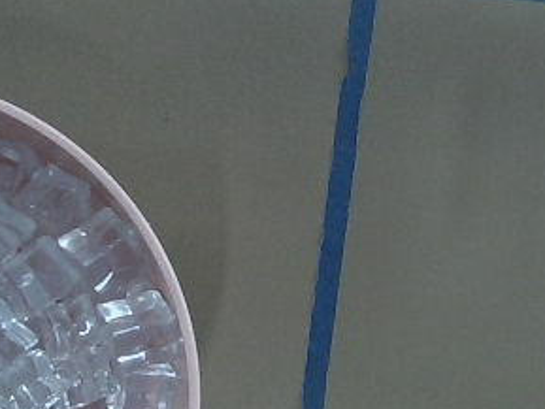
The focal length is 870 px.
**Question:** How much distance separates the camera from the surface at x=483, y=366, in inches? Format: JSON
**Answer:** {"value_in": 14.5}

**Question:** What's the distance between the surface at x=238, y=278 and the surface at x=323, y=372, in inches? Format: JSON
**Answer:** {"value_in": 2.1}

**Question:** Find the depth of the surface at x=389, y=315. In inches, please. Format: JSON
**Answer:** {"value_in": 14.5}

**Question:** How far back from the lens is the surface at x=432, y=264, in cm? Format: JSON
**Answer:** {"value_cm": 36.9}

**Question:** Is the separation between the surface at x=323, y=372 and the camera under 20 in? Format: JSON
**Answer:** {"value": true}

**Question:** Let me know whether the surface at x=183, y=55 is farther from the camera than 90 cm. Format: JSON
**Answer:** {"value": false}

